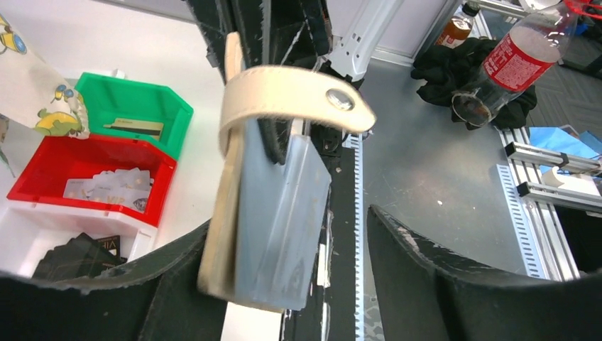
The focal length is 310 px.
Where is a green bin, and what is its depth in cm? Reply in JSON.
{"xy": [163, 106], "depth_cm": 56.9}
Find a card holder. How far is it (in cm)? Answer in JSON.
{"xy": [280, 206], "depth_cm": 15.0}
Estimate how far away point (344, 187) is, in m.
0.602
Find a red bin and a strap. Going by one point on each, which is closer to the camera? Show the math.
Red bin: pixel (85, 206), depth ≈ 41.0 cm
Strap: pixel (284, 96), depth ≈ 9.0 cm
Comparison: 9.0 < 41.0
Answer: strap
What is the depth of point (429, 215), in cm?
61.1
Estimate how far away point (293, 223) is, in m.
0.154
